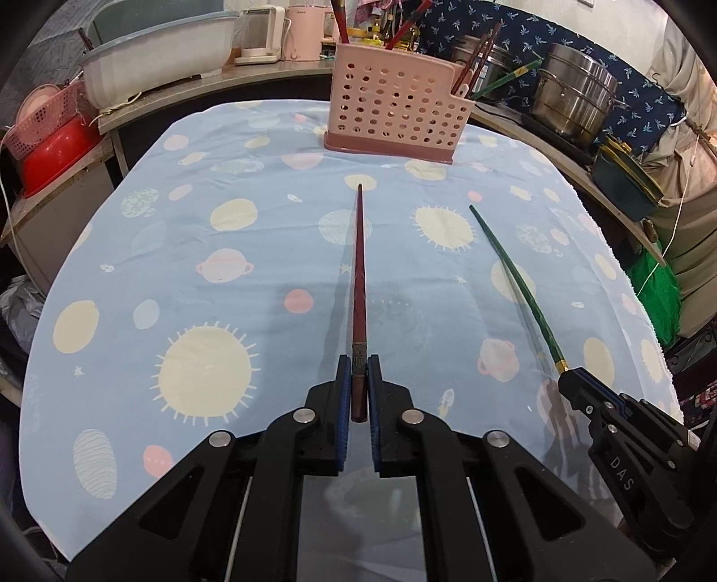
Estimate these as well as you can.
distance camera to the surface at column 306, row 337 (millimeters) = 168
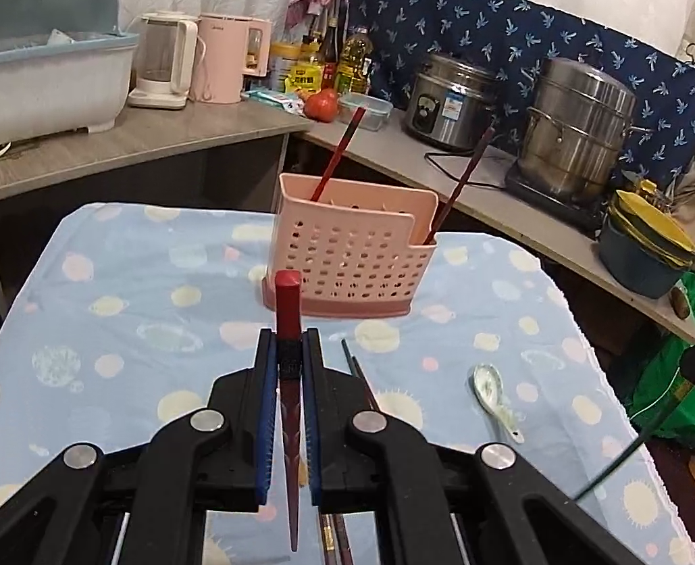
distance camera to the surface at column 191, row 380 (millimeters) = 371
